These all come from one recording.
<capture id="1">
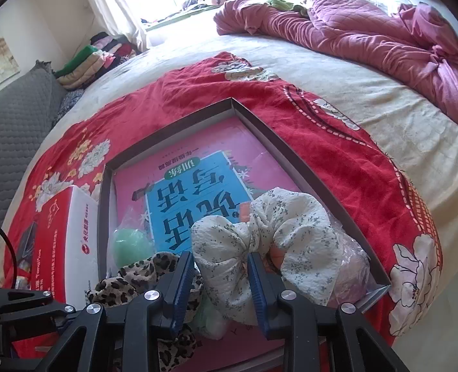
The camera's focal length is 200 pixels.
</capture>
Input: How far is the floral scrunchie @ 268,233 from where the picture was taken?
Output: 0.124 meters.
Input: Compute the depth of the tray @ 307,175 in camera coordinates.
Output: 0.177 meters.
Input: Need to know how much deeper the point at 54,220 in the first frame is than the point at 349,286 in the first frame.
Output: 0.047 meters.
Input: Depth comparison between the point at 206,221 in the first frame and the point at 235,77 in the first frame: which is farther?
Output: The point at 235,77 in the first frame.
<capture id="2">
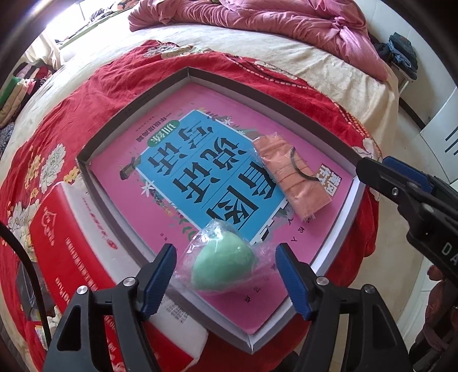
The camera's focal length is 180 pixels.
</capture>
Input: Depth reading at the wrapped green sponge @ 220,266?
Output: 0.118 meters.
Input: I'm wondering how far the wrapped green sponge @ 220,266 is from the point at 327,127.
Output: 0.232 meters.
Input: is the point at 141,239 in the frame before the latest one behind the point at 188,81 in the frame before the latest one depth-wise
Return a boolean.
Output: False
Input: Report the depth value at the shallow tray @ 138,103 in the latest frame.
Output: 0.208 meters.
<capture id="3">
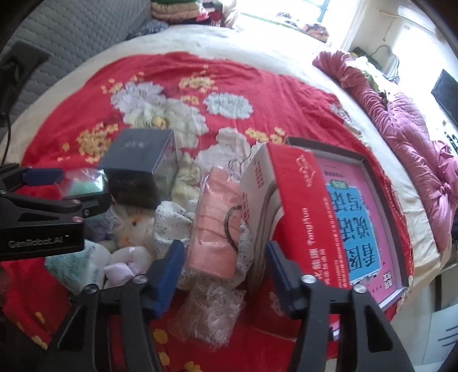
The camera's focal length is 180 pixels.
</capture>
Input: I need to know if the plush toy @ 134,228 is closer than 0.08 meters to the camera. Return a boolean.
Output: False
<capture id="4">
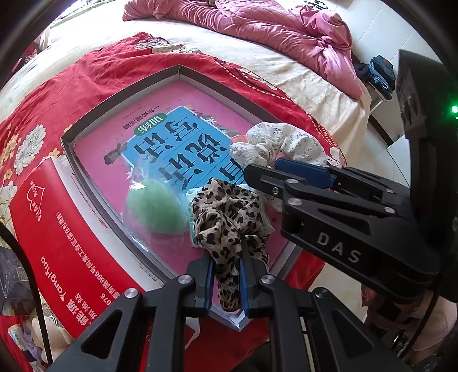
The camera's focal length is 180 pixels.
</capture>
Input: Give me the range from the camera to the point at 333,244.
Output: 0.057 meters.
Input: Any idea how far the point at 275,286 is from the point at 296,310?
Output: 0.017 meters.
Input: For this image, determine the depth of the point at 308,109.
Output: 0.300 meters.
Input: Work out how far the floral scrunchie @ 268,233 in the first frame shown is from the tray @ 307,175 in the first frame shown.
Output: 0.083 meters.
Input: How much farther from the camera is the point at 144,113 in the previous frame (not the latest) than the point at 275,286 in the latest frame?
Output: 0.233 meters.
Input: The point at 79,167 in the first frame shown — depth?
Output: 0.377 meters.
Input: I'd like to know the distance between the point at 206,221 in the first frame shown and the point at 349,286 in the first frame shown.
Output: 0.109 meters.
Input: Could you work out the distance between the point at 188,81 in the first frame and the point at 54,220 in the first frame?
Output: 0.416 meters.
